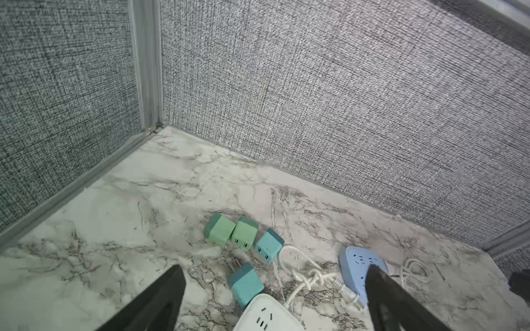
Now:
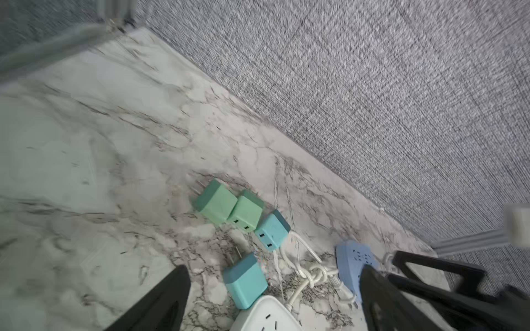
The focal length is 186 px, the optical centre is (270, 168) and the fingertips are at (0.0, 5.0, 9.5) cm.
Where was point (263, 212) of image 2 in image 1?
[258, 231]
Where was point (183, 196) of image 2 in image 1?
[196, 229]
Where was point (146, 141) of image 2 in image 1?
[171, 197]
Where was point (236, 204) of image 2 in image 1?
[235, 228]
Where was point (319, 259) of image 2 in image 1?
[320, 267]
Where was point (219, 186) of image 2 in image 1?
[220, 217]
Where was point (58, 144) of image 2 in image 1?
[120, 208]
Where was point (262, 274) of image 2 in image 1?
[259, 279]
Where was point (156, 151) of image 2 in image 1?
[177, 202]
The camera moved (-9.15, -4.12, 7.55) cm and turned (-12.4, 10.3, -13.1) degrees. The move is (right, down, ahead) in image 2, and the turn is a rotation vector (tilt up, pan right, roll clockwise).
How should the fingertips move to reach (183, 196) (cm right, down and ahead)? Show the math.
In image 1: (196, 229)
Lens distortion: small
Without the rotation = (196, 229) rotated by (12.4, -10.3, 13.1) degrees = (149, 168)
Disparity in x = 149 - 183 = -34 px
Pixels from centre = 149 - 270 = -121 px
Depth = (focal length × move right - pixels from centre × move ahead) / disparity = (186 × (-9.15) - (-121) × 7.55) / (-34) = (-1701.9 - (-913.55)) / (-34) = -788.35 / (-34) = 23.2 cm
Right of the camera ≈ -10.9 cm
Down from the camera ≈ 3.3 cm
From the fingertips = (right, down, depth) - fingertips = (-10.9, 3.3, 23.2) - (0.0, 5.0, 9.5) = (-10.9, -1.7, 13.7) cm
Between the fingers? no
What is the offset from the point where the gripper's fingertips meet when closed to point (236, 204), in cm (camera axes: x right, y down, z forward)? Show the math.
In image 1: (235, 228)
Lens distortion: small
Without the rotation = (235, 228) rotated by (12.4, -10.3, 13.1) degrees = (193, 175)
Disparity in x = 193 - 236 = -43 px
Pixels from centre = 193 - 270 = -77 px
Depth = (focal length × move right - pixels from centre × move ahead) / disparity = (186 × (-9.15) - (-77) × 7.55) / (-43) = (-1701.9 - (-581.35)) / (-43) = -1120.55 / (-43) = 26.1 cm
Right of the camera ≈ -4.8 cm
Down from the camera ≈ 4.7 cm
From the fingertips = (right, down, depth) - fingertips = (-4.8, 4.7, 26.1) - (0.0, 5.0, 9.5) = (-4.8, -0.3, 16.6) cm
Between the fingers? no
